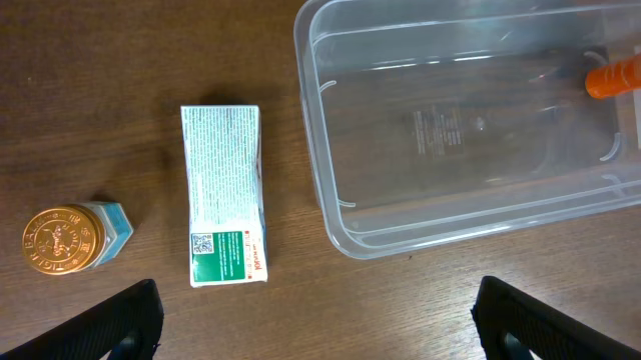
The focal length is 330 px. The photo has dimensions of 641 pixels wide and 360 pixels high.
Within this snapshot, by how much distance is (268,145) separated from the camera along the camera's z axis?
25.0cm

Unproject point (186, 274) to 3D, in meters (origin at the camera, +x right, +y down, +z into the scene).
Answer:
(-0.099, 0.069, 0.238)

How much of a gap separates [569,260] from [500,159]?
0.377ft

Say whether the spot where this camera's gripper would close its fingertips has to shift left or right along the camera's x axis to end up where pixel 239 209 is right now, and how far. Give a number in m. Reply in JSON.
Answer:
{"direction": "left", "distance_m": 0.053}

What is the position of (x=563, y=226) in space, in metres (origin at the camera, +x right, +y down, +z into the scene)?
(0.219, 0.041, 0.292)

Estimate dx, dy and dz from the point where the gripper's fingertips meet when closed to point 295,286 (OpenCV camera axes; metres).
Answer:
(-0.019, 0.048, 0.156)

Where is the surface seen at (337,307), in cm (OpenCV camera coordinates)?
(1.2, 10.0, 25.6)

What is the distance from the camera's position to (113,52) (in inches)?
9.20

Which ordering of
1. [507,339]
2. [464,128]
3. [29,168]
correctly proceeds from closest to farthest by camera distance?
[507,339]
[29,168]
[464,128]

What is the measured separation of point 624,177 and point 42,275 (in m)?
0.490

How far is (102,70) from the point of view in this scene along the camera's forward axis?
232mm

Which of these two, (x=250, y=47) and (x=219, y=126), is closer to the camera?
(x=219, y=126)

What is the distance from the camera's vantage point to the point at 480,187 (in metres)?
0.278

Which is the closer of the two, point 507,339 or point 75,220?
point 507,339

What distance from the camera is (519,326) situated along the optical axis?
7.6cm

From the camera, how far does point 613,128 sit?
30.2cm

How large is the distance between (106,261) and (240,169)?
120mm

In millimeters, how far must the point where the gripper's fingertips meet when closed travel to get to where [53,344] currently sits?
60

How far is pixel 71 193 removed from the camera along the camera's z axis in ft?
0.744

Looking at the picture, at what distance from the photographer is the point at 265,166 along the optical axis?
0.819ft

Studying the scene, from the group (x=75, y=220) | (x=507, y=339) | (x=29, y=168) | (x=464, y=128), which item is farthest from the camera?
(x=464, y=128)

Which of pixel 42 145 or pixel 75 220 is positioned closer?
pixel 75 220

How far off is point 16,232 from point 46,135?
69mm

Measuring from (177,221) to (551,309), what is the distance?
0.229 metres

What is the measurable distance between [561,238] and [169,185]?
0.336 m

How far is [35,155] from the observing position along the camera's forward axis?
224 mm

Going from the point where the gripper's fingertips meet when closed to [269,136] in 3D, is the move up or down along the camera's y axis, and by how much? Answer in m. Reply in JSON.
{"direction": "up", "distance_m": 0.068}
